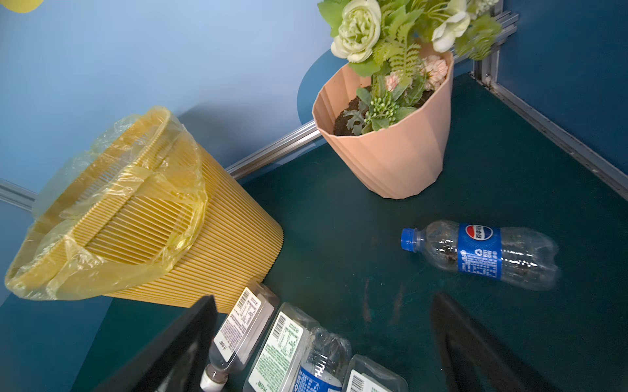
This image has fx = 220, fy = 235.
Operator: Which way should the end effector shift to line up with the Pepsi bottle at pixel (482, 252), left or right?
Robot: right
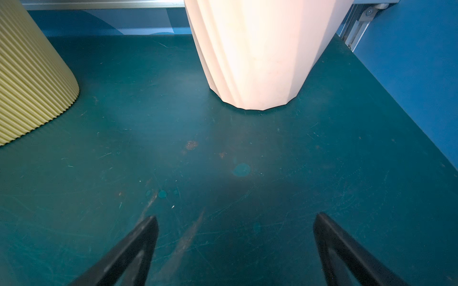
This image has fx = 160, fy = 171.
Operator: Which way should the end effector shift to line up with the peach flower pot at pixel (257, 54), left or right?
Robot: right
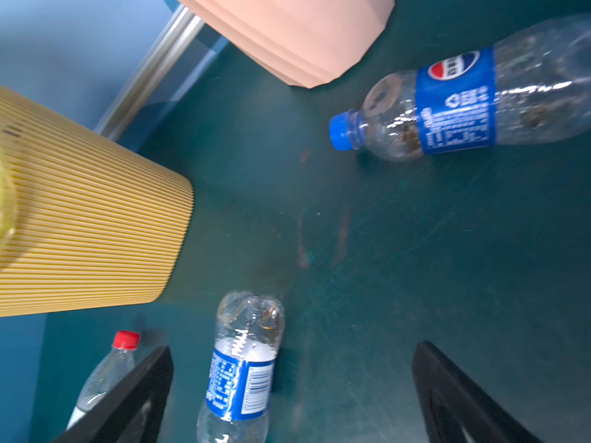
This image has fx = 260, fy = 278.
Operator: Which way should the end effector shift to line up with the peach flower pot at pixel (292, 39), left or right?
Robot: right
